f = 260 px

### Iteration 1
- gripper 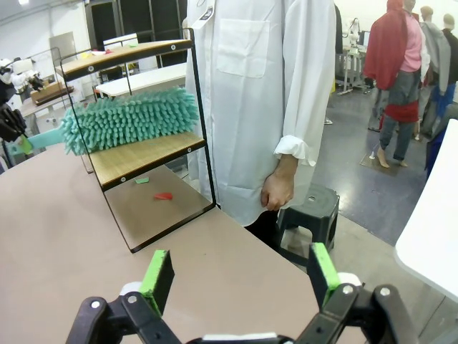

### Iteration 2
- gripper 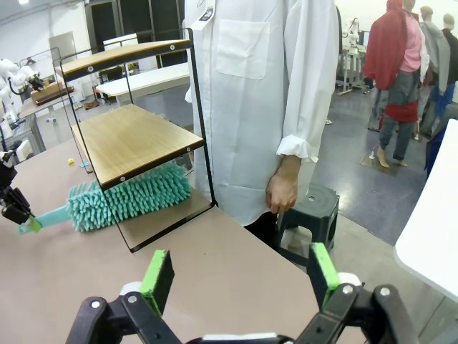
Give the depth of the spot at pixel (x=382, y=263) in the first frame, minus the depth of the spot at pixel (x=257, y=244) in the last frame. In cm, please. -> 79.7
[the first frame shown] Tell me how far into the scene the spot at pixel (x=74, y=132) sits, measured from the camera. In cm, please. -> 44.0
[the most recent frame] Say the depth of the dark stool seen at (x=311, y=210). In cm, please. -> 115.2
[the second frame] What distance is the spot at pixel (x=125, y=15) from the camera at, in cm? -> 516.2
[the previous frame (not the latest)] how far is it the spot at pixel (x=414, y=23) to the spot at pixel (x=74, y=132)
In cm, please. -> 239.2
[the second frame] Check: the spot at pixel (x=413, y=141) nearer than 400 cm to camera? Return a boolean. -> true
